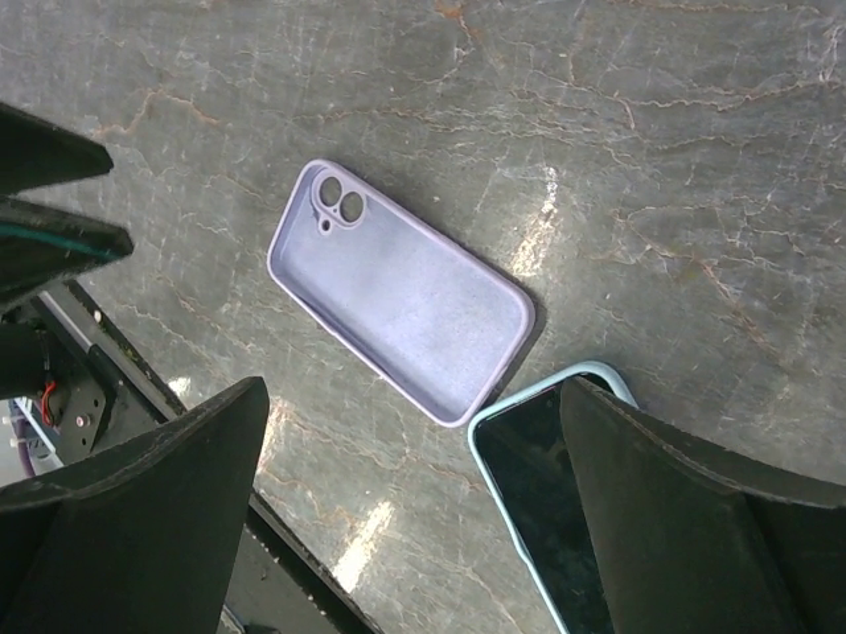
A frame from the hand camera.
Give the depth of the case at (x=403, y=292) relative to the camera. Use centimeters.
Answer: The depth is 26.5 cm.
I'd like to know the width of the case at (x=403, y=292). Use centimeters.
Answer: About 7.8 cm, judging by the image.
